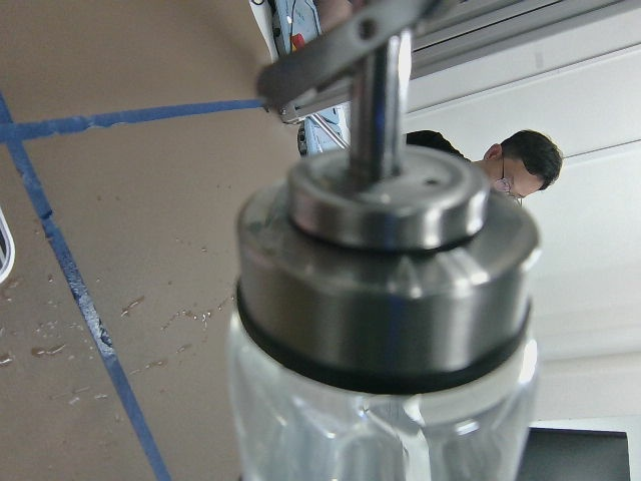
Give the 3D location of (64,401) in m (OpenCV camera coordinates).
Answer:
(-0.142, 0.090, 0.255)

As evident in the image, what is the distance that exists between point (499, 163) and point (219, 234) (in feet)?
3.889

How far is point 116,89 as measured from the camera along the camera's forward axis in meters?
0.340

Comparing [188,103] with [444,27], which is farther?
[444,27]

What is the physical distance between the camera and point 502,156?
1397 millimetres

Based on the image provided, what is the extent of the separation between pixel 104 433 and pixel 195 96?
0.296 metres

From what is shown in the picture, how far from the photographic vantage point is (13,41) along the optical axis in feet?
0.885

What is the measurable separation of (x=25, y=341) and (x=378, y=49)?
22.9cm

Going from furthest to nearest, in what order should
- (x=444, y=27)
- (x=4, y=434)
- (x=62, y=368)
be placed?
(x=444, y=27) → (x=62, y=368) → (x=4, y=434)

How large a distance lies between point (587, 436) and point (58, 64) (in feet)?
2.797

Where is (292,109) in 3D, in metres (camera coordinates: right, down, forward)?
(-0.036, -0.164, 0.588)

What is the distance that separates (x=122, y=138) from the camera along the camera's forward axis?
1.106 feet

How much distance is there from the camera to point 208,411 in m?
0.363

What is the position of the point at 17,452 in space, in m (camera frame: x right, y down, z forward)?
(-0.150, 0.105, 0.227)

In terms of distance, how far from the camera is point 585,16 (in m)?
0.454

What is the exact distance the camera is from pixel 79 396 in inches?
10.40

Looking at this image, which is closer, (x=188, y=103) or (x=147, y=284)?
(x=147, y=284)

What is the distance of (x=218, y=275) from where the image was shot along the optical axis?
0.412 m

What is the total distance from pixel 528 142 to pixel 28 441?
1.410m

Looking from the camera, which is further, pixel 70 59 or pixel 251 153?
pixel 251 153

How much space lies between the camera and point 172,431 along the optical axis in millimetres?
324

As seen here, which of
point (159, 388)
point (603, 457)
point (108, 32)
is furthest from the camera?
point (603, 457)

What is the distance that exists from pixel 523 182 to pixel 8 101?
4.470 ft
